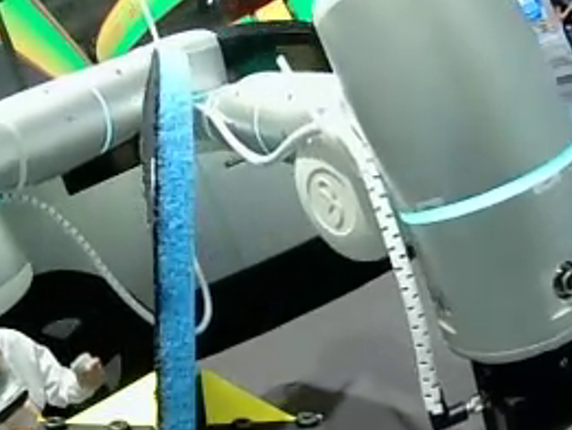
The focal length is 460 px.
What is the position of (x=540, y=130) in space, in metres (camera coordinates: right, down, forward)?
(0.102, -0.031, 0.161)

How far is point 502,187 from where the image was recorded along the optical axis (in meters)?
0.17

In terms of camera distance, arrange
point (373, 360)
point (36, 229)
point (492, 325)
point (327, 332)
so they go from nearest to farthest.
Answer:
point (492, 325)
point (373, 360)
point (327, 332)
point (36, 229)

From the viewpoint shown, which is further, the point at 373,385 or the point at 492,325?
the point at 373,385

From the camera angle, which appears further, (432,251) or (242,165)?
(242,165)

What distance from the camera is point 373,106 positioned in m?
0.19

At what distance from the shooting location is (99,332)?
2.48 m

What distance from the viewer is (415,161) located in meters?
0.18

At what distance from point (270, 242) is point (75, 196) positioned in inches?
45.94

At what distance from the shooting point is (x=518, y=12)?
0.17 meters

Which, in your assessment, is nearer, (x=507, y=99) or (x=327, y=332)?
(x=507, y=99)

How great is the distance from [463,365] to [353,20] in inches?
23.24

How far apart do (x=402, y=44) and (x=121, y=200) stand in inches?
98.56

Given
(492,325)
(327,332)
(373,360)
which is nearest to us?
(492,325)

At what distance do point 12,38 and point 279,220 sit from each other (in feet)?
16.67

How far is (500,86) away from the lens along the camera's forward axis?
0.16 m

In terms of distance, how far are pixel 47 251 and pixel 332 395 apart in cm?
218.1

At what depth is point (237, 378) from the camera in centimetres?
87.5

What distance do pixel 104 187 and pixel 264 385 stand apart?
6.424ft

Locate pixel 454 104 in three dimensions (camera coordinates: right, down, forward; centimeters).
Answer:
(6.5, -4.0, 16.4)

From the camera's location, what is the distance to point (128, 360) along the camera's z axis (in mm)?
2526

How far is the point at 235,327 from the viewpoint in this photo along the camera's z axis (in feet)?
9.10

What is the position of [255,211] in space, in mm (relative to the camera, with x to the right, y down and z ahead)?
(-179, -21, 2715)
